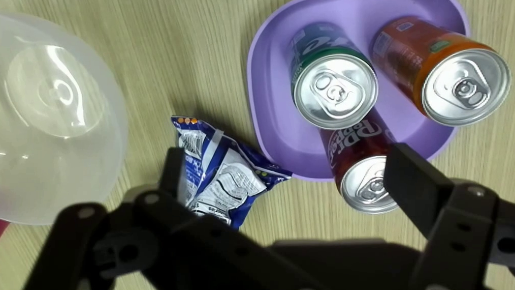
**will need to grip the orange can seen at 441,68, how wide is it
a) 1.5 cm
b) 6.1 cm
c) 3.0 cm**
b

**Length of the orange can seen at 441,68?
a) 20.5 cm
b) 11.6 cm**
b

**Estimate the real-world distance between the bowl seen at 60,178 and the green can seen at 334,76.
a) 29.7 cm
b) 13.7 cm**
a

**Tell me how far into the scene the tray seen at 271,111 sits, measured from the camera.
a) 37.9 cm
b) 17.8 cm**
a

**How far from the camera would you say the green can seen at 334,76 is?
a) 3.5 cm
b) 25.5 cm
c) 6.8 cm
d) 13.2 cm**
b

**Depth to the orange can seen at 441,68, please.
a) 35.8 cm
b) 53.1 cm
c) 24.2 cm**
c

